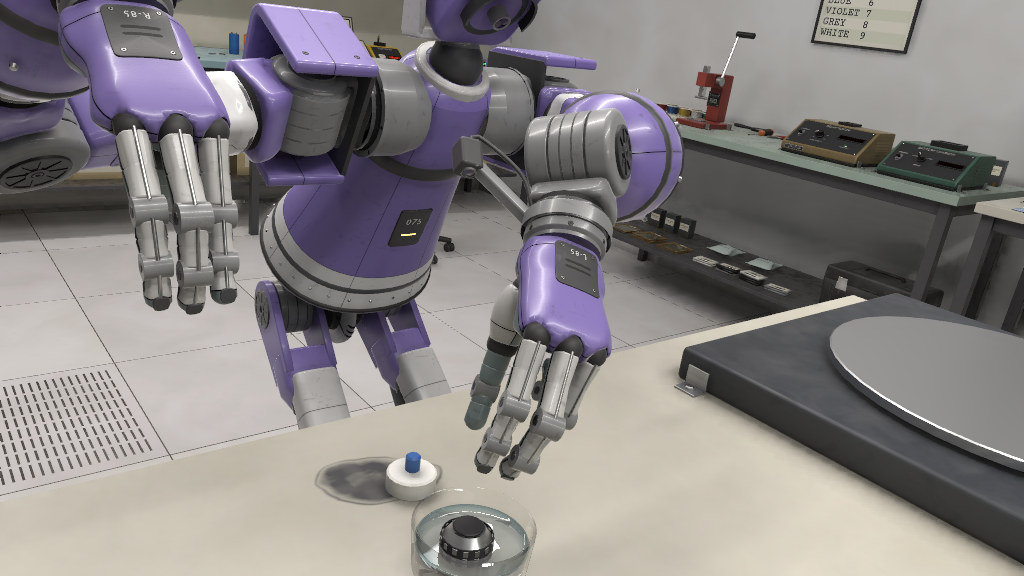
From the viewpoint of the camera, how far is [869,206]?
3390 mm

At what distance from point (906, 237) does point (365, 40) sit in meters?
3.213

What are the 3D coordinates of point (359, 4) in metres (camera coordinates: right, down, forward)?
(-0.913, -1.698, 4.547)

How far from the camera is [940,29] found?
308.2cm

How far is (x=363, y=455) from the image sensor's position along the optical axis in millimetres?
641

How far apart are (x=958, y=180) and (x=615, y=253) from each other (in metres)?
2.118

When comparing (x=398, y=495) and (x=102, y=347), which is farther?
(x=102, y=347)

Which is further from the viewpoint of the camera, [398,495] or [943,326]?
[943,326]

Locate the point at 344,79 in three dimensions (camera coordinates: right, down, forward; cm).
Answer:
(-19.5, -24.3, 88.6)

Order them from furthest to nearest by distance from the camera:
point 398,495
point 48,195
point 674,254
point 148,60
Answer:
point 48,195, point 674,254, point 398,495, point 148,60

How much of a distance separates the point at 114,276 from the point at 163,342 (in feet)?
2.323

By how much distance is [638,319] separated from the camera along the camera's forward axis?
348.5 centimetres

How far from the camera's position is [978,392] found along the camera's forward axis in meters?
0.797

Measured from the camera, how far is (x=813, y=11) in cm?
348.6

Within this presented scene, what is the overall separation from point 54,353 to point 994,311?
11.434ft

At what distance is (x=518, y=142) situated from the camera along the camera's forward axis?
105.9 centimetres

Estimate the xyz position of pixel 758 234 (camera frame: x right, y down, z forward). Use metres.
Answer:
(1.248, -0.271, 3.843)

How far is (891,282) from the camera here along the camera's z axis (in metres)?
2.979

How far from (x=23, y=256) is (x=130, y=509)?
128.94 inches

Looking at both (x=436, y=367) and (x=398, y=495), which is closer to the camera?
(x=398, y=495)

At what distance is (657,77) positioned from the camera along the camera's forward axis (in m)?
4.224

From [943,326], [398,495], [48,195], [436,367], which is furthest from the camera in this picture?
[48,195]

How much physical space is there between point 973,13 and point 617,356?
2.919m
